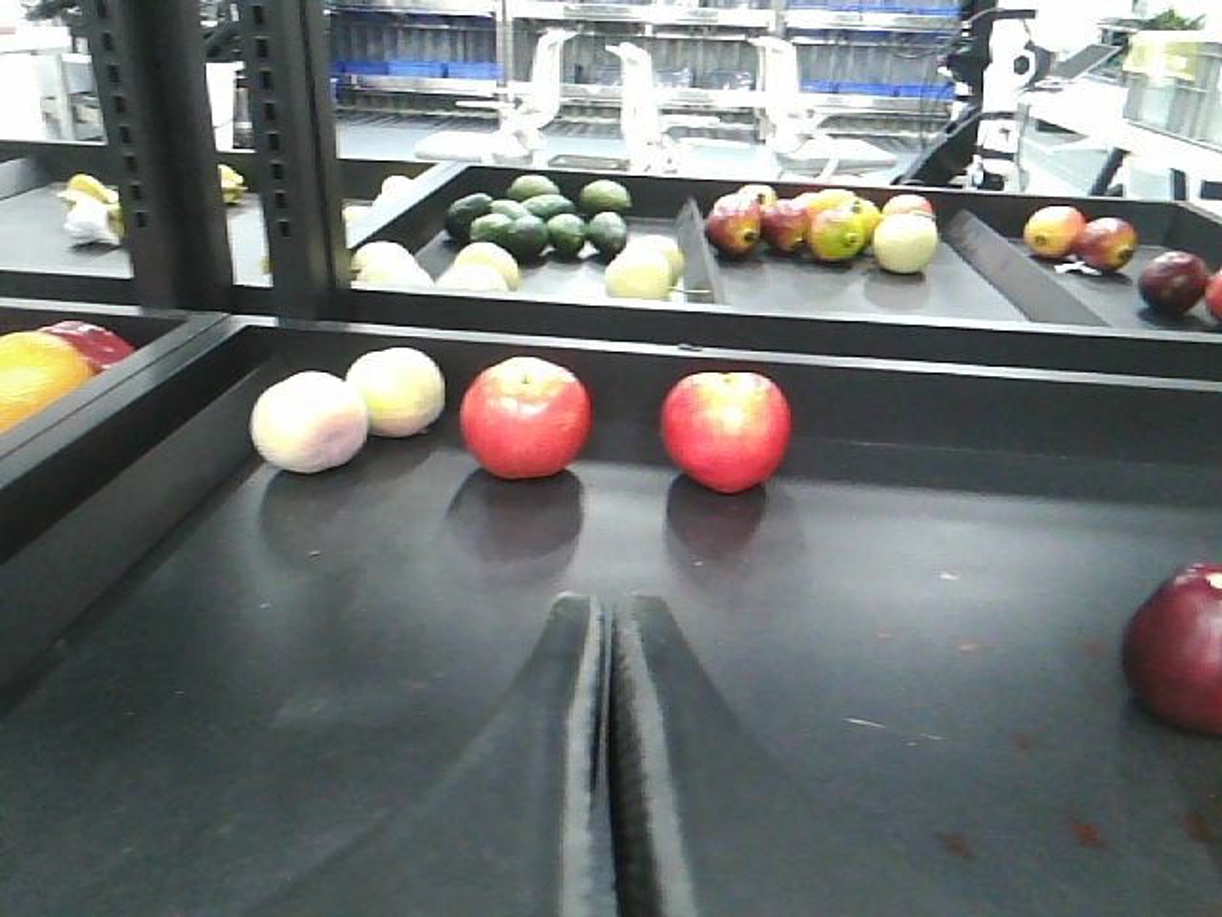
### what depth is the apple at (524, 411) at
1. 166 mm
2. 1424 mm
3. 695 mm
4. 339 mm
3

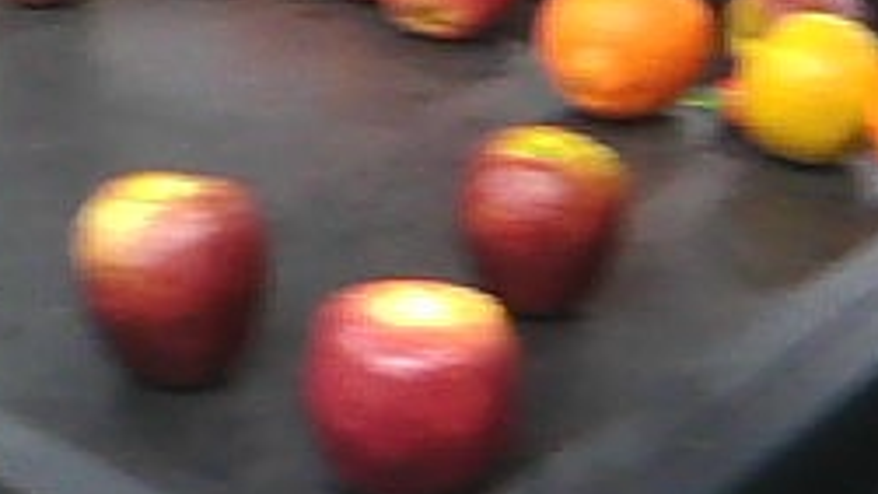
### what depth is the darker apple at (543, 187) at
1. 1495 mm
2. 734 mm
2

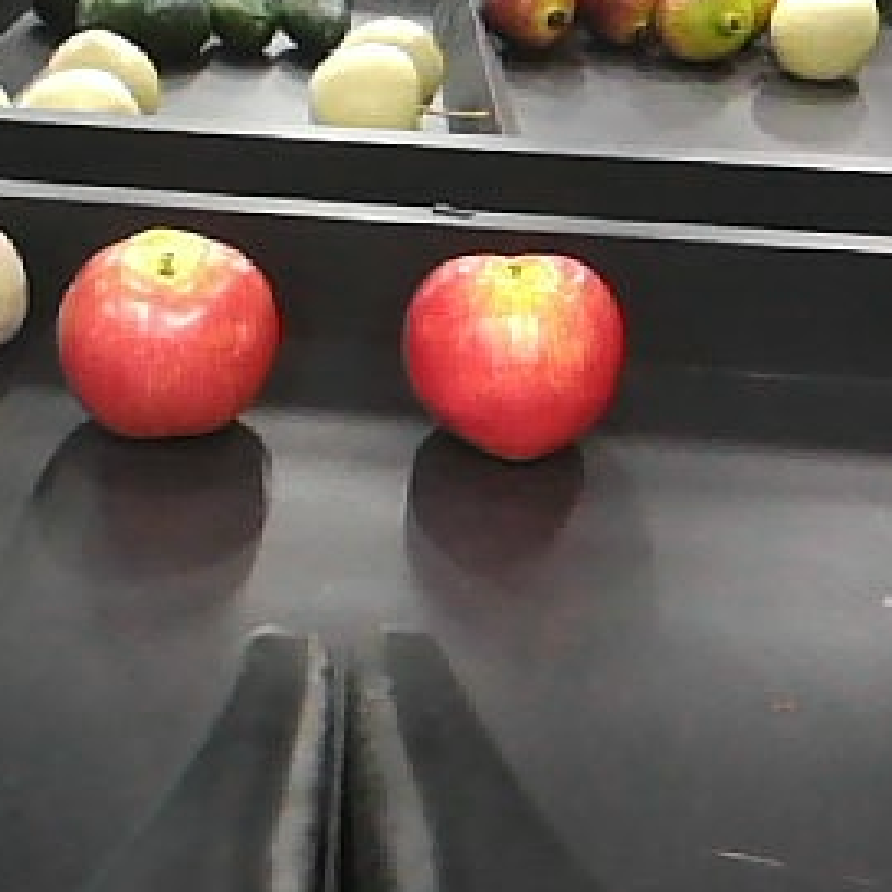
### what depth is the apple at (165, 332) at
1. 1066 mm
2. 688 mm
2

